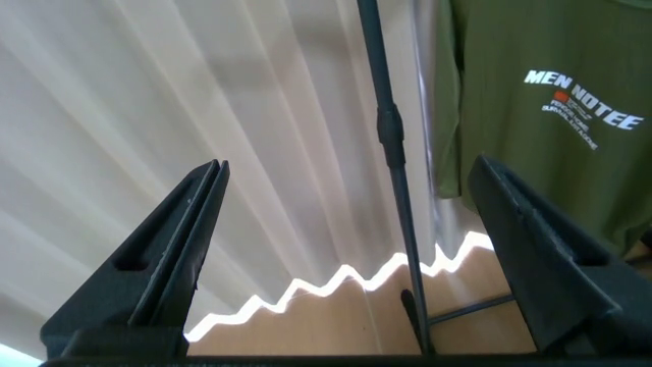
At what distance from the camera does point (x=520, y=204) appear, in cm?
16.3 cm
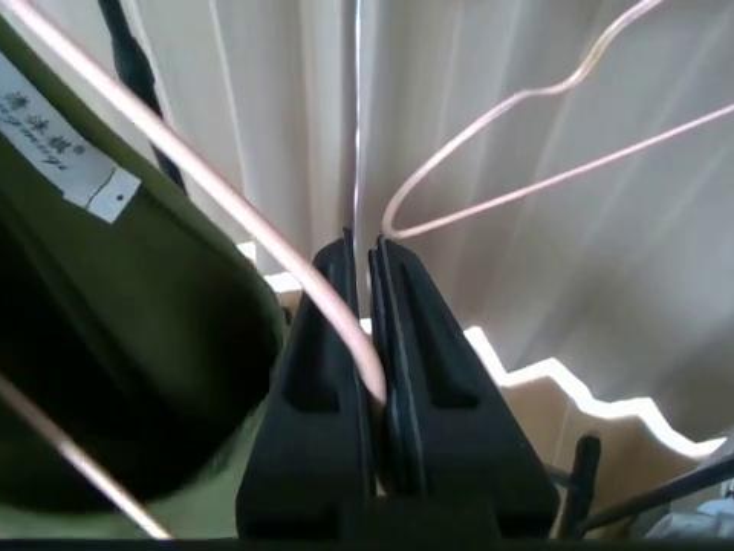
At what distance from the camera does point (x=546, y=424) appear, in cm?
108.9 cm
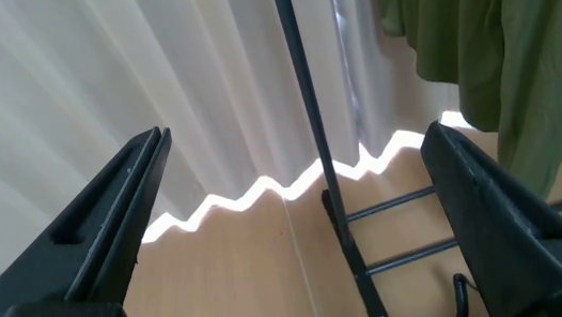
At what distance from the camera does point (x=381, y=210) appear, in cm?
97.4 cm
